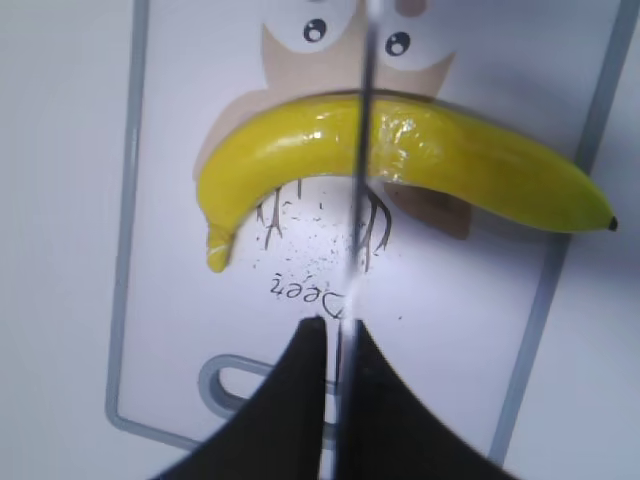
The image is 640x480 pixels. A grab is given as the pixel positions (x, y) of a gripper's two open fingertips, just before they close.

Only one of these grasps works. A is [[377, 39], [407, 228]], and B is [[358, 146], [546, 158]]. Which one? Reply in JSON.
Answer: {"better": "A", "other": "too_narrow"}

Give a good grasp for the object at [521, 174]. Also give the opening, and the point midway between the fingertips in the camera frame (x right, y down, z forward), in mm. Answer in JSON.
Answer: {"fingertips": [[363, 67], [383, 200]], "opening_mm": 61, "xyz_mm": [24, -41, 226]}

